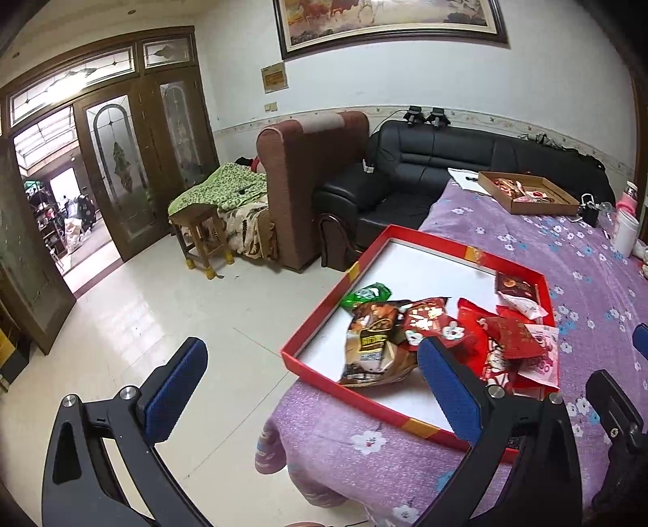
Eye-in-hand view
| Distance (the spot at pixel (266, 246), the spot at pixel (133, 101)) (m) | 2.38 |
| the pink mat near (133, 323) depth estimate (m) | Pink mat not visible |
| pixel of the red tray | (320, 328) |
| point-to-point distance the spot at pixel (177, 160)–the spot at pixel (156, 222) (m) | 0.79 |
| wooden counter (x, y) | Not in view |
